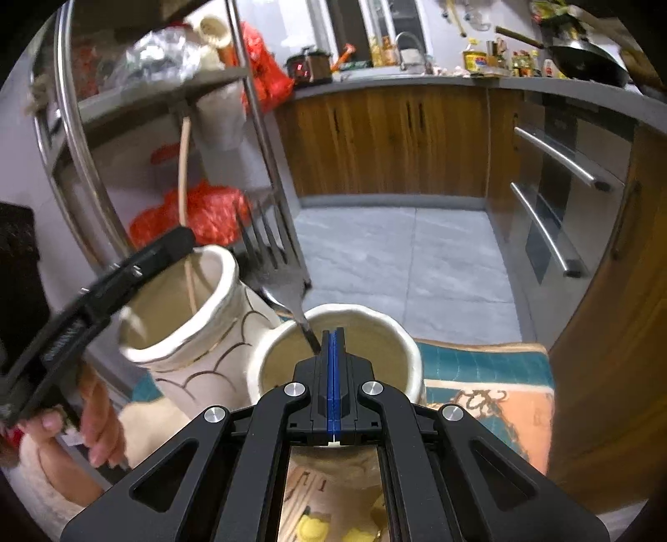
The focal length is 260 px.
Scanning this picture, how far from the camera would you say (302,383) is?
0.081m

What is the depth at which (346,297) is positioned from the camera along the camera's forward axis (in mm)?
1026

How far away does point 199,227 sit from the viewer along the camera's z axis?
0.537 metres

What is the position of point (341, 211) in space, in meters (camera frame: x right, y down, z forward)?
(0.044, -0.409, 1.598)

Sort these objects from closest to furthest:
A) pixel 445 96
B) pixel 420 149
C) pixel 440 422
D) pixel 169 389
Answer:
pixel 440 422, pixel 169 389, pixel 445 96, pixel 420 149

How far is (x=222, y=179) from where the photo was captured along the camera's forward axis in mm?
1002

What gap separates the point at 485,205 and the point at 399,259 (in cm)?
69.7

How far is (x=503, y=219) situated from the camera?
96.3cm

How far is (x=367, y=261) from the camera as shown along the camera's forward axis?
3.835ft

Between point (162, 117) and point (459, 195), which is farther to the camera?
point (459, 195)

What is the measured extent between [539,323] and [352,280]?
751 mm

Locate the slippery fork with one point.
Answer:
[277, 267]

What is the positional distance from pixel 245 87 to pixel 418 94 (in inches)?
34.77

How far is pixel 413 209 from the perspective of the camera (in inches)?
57.40

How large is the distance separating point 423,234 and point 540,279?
0.731 meters

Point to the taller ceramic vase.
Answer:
(184, 317)

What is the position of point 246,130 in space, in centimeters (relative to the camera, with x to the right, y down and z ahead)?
(-44.0, -72.7, 109.0)

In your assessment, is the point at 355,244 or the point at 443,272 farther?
the point at 355,244

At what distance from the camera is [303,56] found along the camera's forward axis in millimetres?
1091

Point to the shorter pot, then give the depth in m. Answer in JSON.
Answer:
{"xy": [381, 342], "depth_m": 0.125}
